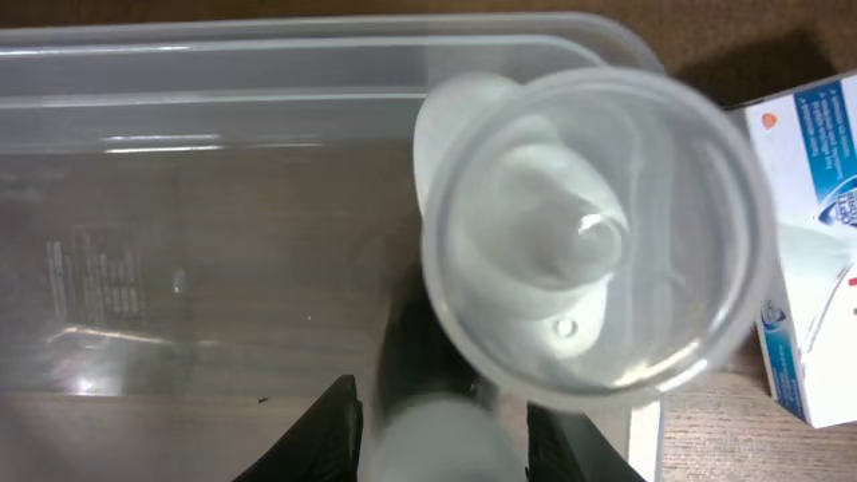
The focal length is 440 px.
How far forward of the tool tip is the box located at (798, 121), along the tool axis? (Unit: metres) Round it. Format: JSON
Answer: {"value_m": 0.08}
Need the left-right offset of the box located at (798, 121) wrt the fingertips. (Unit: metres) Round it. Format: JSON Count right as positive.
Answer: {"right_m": 0.13}
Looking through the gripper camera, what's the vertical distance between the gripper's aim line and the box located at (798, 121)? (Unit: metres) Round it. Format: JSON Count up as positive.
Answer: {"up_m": 0.05}
